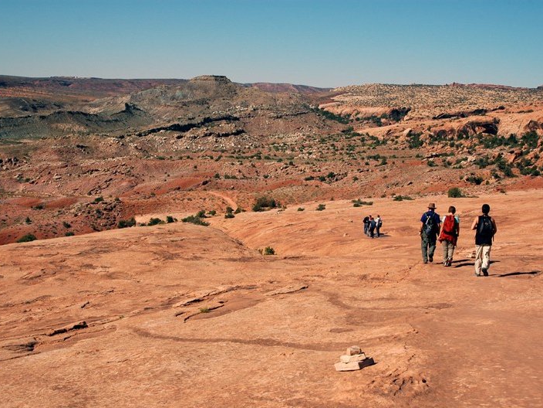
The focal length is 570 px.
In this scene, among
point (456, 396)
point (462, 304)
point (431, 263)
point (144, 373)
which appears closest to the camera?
point (456, 396)

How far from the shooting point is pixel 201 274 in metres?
17.8

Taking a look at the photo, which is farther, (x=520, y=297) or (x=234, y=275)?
(x=234, y=275)

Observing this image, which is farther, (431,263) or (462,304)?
(431,263)

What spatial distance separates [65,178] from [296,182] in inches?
1103

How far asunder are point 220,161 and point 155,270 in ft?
185

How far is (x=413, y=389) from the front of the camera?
680cm

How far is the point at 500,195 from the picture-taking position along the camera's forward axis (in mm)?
37323

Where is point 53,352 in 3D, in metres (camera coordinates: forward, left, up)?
(10.22, 3.85, -2.62)

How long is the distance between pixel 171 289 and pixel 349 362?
363 inches

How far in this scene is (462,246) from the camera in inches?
770

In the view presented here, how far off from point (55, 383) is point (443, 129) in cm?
7407

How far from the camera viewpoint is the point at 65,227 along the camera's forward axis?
41.9 metres

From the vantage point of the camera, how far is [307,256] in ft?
67.5

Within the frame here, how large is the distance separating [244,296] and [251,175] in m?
52.9

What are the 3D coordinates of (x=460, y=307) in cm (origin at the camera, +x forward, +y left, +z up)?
(1063, -353, -194)

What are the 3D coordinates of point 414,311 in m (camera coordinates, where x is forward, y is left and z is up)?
(10.64, -2.67, -2.01)

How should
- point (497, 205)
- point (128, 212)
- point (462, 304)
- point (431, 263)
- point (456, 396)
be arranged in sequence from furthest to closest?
1. point (128, 212)
2. point (497, 205)
3. point (431, 263)
4. point (462, 304)
5. point (456, 396)

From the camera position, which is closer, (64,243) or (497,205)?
(64,243)

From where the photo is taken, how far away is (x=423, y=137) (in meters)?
77.6

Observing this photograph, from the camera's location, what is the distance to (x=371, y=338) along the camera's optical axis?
9.11 m

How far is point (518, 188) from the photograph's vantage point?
138ft

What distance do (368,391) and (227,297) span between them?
7.48 meters
